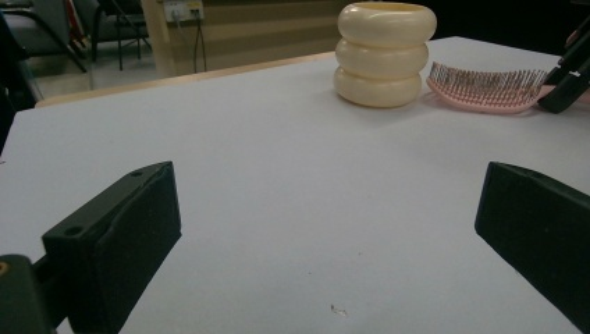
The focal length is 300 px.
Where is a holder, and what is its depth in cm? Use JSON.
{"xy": [386, 56], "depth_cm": 30.8}
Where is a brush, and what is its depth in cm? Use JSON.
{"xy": [487, 86], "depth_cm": 34.5}
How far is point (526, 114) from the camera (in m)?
0.335
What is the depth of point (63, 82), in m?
2.512
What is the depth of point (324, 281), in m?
0.155
